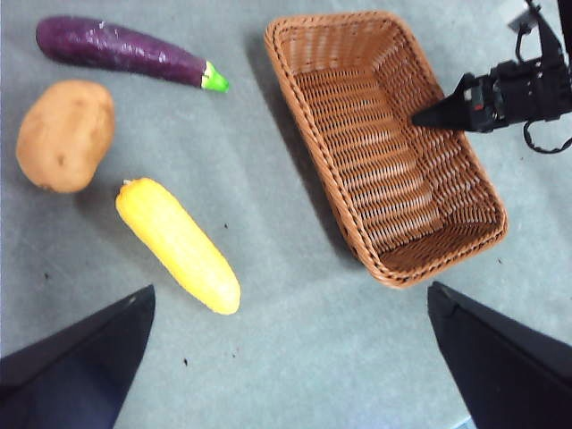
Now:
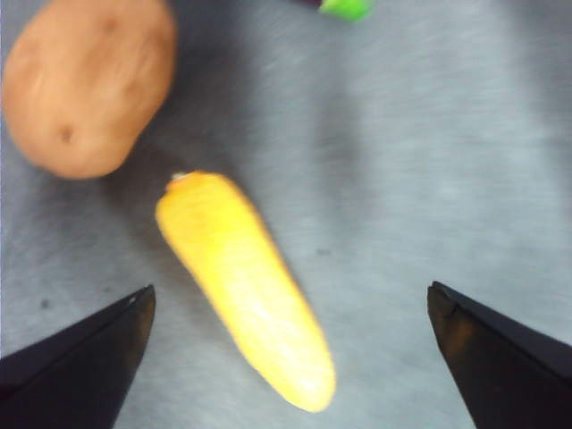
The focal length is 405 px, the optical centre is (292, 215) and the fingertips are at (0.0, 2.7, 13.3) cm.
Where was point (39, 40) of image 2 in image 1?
[41, 112]
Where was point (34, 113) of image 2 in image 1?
[42, 150]
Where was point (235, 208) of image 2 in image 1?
[164, 194]
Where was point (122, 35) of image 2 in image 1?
[87, 106]
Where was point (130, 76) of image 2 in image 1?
[93, 126]
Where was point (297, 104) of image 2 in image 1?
[193, 142]
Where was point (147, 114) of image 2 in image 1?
[102, 150]
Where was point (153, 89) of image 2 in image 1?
[105, 135]
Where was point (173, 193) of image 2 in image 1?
[125, 190]
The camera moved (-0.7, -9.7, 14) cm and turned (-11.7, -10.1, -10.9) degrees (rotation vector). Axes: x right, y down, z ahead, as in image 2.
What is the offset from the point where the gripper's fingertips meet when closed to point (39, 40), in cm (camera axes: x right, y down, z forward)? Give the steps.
Same point in image 1: (41, 112)
Lens distortion: small
Corrected for the turn = (41, 112) rotated by (11.7, 10.1, 10.9) degrees = (145, -9)
Disparity in x = 145 - 39 = 106 px
Pixels from centre = 145 - 292 = -147 px
Depth = (focal length × move right - pixels from centre × move ahead) / disparity = (405 × (-0.7) - (-147) × 14) / 106 = (-283.5 - (-2058)) / 106 = 1774.5 / 106 = 16.7 cm
Right of the camera = (x - centre x) × depth / focal length = (39 - 292) × 16.7 / 405 = -10.4 cm
Down from the camera = (y - centre y) × depth / focal length = (40 - 215) × 16.7 / 405 = -7.2 cm
From the fingertips = (right, down, depth) - fingertips = (-10.4, -7.2, 16.7) - (0.0, 2.7, 13.3) = (-10.4, -9.9, 3.4) cm
Between the fingers? no
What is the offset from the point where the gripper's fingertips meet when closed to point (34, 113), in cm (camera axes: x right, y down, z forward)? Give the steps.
Same point in image 1: (42, 150)
Lens distortion: small
Corrected for the turn = (42, 150) rotated by (11.7, 10.1, 10.9) degrees = (143, 31)
Disparity in x = 143 - 34 = 109 px
Pixels from centre = 143 - 292 = -149 px
Depth = (focal length × move right - pixels from centre × move ahead) / disparity = (405 × (-0.7) - (-149) × 14) / 109 = (-283.5 - (-2086)) / 109 = 1802.5 / 109 = 16.5 cm
Right of the camera = (x - centre x) × depth / focal length = (34 - 292) × 16.5 / 405 = -10.5 cm
Down from the camera = (y - centre y) × depth / focal length = (113 - 215) × 16.5 / 405 = -4.2 cm
From the fingertips = (right, down, depth) - fingertips = (-10.5, -4.2, 16.5) - (0.0, 2.7, 13.3) = (-10.5, -6.9, 3.2) cm
Between the fingers? no
